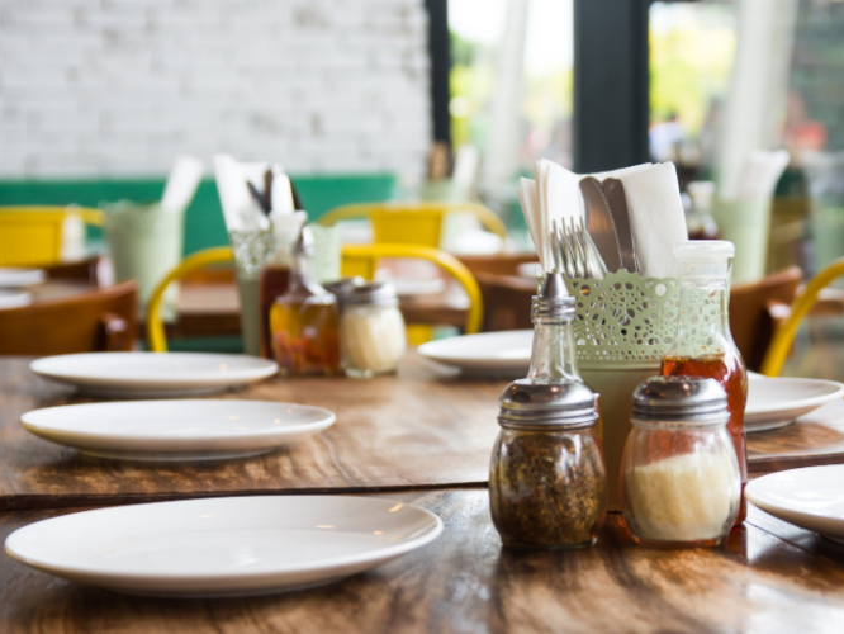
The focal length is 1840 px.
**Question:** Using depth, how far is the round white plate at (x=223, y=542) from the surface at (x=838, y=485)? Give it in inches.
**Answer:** 15.3 inches

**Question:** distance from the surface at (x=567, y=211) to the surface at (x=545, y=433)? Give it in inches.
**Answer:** 7.9 inches

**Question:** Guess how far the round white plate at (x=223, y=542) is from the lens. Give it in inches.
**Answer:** 42.8 inches

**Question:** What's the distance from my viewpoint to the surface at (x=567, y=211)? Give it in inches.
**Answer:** 47.3 inches

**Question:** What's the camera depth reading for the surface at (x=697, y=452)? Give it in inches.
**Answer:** 41.6 inches

